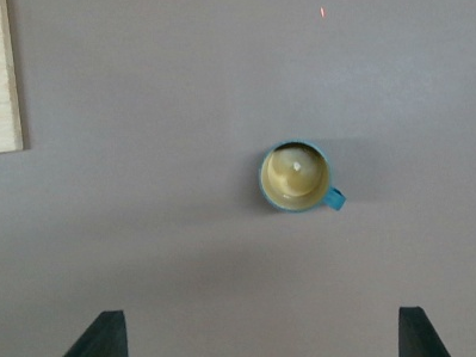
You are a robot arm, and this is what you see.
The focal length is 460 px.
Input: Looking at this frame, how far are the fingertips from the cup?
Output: Approximately 44.0cm.
